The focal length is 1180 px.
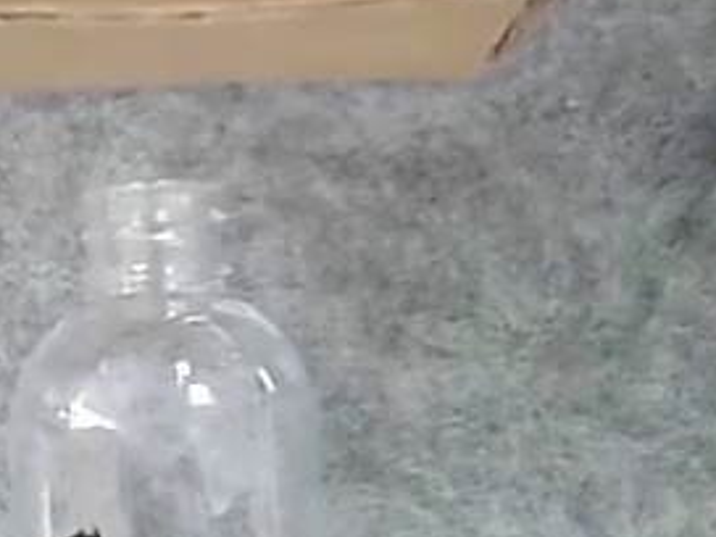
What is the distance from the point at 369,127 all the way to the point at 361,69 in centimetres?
1.2

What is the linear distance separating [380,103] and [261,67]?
2.2cm

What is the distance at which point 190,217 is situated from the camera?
17.7cm

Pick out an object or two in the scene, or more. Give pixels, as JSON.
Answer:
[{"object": "uncapped clear plastic bottle", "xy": [161, 440]}]

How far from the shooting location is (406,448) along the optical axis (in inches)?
6.91

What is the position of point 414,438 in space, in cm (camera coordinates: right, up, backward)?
(0.8, -2.5, -17.5)

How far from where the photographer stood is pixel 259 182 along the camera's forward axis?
6.99 inches

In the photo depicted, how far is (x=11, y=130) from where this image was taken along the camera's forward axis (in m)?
0.178

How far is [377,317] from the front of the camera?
177mm

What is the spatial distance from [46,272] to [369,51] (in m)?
0.060

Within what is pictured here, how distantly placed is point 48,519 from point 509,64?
96 millimetres

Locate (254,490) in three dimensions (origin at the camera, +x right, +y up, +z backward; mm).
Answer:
(-15, -33, -175)

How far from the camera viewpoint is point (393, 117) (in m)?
0.178

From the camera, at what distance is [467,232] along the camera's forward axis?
17.7 centimetres

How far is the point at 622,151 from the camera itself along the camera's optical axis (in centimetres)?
17.7
